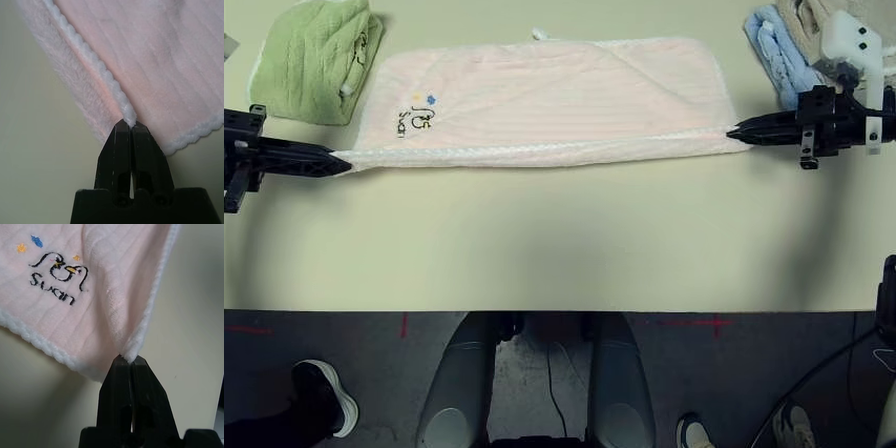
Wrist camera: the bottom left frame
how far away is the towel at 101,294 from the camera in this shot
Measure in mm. Estimated at 143 millimeters.
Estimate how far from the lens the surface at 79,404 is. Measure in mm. Its depth is about 145 millimeters.
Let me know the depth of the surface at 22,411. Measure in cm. Maybe 12.7 centimeters.
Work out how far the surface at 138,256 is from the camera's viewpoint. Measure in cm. The camera is 17.9 centimeters from the surface at 138,256.
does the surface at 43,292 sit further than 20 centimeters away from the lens No.
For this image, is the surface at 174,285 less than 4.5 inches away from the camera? No.
